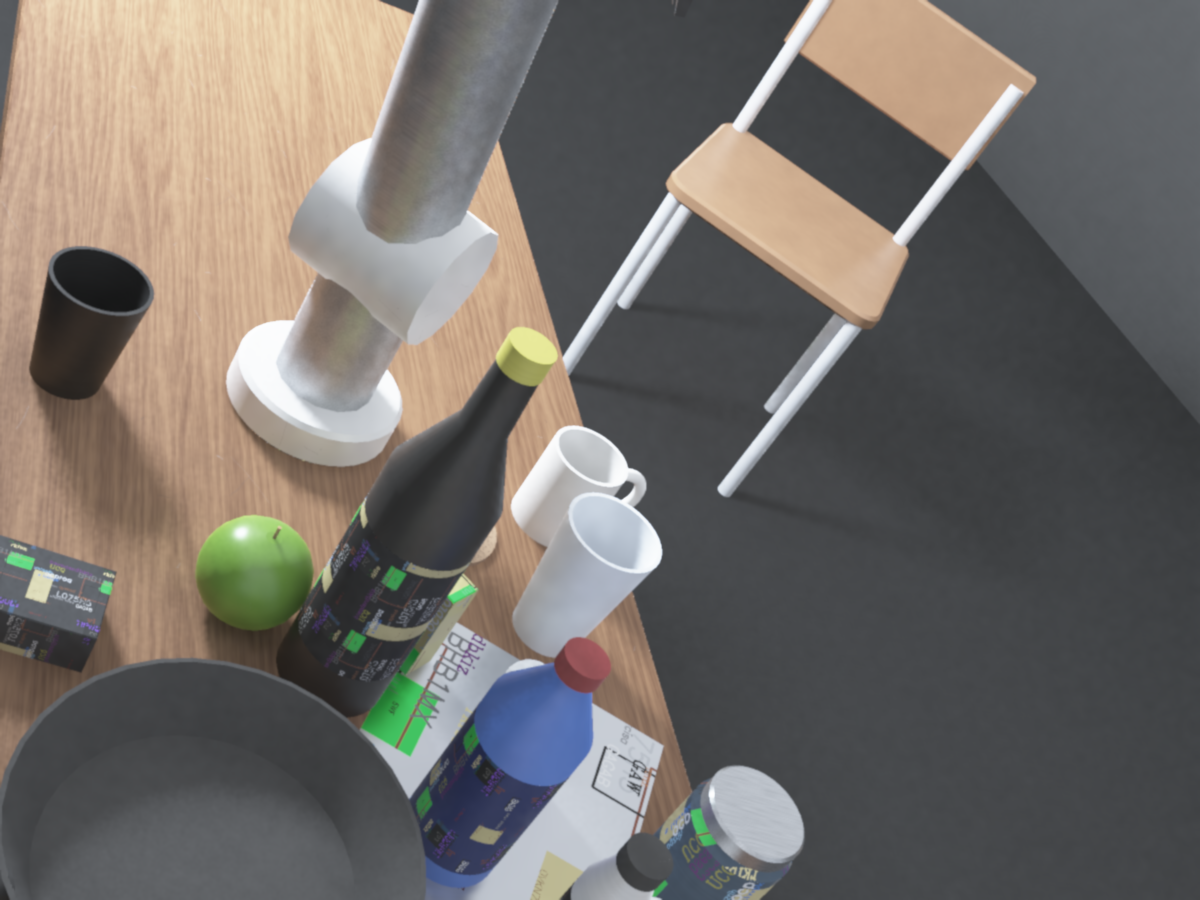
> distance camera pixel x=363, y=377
Around 1101 mm.
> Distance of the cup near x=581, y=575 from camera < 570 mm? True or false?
False.
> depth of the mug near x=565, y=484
Around 1147 mm.
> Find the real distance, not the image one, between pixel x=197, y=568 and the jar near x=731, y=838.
Around 382 mm.
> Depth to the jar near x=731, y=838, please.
Around 898 mm.
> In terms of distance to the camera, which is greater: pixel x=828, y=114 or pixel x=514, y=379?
Pixel x=828, y=114.
